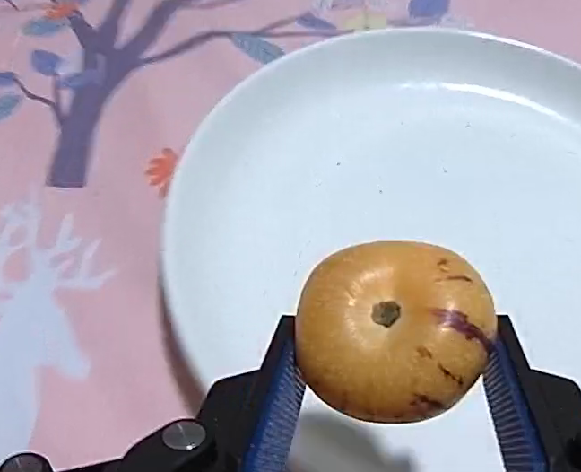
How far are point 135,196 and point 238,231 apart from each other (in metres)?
0.06

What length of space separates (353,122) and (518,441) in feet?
0.69

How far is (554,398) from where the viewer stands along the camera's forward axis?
0.272ft

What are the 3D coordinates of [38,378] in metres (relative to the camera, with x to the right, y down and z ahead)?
(-0.103, 0.057, 0.200)

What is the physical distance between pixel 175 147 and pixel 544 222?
184 millimetres

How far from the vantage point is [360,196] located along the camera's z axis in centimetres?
24.6

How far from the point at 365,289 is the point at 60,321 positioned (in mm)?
162

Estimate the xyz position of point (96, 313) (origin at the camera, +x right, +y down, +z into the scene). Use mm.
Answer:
(-82, 33, 220)

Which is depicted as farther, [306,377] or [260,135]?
[260,135]

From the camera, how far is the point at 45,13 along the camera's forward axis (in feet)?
1.19

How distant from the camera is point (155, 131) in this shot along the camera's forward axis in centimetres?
28.1

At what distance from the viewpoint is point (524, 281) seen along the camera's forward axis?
21.7 centimetres

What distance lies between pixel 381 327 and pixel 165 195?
177 mm

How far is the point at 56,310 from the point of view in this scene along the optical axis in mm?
221

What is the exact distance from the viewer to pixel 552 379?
0.09 meters

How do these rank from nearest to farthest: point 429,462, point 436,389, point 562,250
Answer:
1. point 436,389
2. point 429,462
3. point 562,250

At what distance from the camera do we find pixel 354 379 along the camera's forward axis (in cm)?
9.8

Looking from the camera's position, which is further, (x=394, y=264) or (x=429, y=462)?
(x=429, y=462)

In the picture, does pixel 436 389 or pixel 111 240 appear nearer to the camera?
pixel 436 389

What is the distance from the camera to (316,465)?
6.03 inches

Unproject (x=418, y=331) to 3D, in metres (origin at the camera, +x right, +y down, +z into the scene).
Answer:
(0.023, 0.017, 0.096)

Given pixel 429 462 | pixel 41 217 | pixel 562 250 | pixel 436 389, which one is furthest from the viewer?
pixel 41 217

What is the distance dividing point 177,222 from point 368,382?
12.4cm
